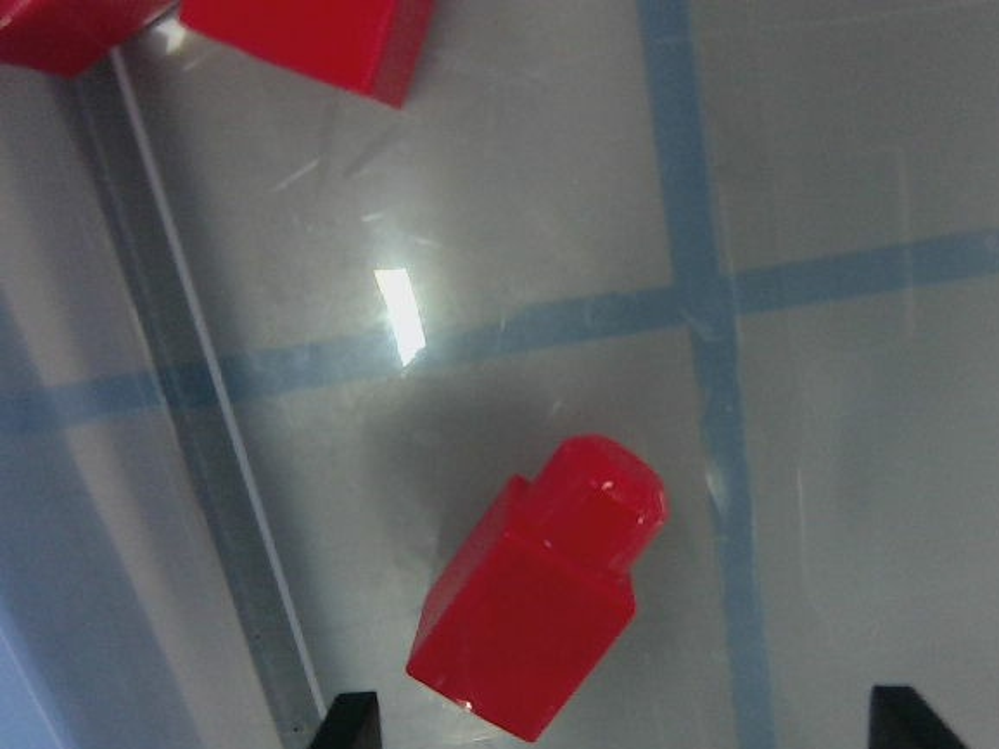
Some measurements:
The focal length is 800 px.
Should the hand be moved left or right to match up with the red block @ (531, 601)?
Left
